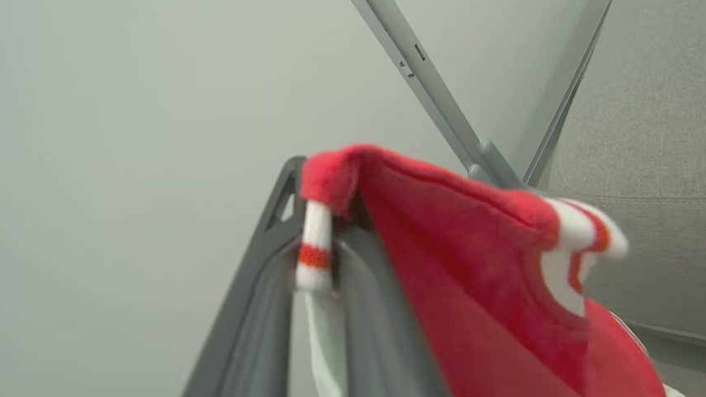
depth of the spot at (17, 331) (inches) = 15.2
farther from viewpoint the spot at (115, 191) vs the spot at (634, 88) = spot at (634, 88)
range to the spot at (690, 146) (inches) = 18.5
